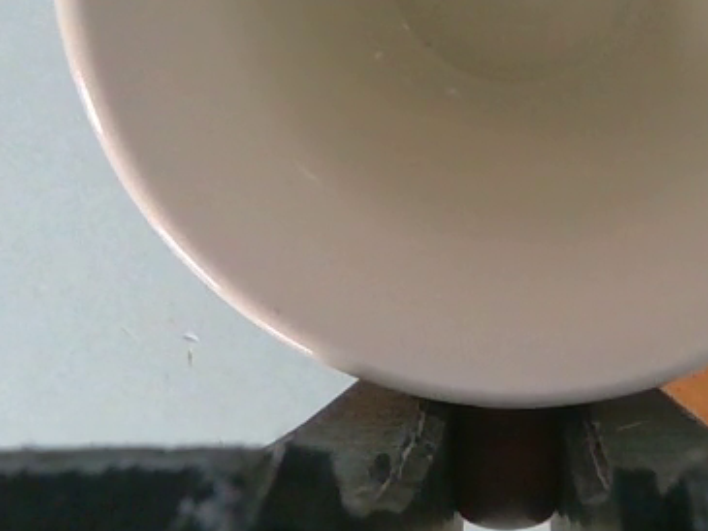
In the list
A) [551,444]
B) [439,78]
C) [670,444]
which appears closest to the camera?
[670,444]

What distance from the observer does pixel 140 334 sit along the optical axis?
8.05 inches

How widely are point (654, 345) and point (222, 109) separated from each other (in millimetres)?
52

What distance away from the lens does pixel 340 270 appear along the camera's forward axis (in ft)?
0.301

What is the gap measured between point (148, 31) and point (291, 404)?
0.446 ft

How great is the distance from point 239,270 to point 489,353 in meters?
0.027

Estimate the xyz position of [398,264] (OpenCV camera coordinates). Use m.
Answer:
(0.005, 0.000, 0.094)

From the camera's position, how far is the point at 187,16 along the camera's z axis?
89 mm

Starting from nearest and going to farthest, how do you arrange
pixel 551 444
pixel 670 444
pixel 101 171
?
pixel 670 444 → pixel 551 444 → pixel 101 171

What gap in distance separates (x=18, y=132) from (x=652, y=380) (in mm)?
154

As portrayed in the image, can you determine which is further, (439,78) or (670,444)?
(439,78)

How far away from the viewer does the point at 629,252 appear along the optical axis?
0.090m

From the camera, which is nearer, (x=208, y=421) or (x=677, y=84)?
(x=677, y=84)

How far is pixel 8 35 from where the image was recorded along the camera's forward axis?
186 mm

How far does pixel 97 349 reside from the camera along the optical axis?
8.11 inches

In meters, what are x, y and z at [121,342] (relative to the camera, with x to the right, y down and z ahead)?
(-0.052, 0.017, 0.205)

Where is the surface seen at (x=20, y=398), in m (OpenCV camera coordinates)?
(-0.075, 0.030, 0.211)

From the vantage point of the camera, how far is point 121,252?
0.199 m

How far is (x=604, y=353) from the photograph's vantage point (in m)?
0.084

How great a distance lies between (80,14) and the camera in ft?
0.258

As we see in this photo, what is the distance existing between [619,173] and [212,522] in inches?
3.20

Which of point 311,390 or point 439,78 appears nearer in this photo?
point 439,78

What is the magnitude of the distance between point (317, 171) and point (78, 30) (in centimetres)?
3.0
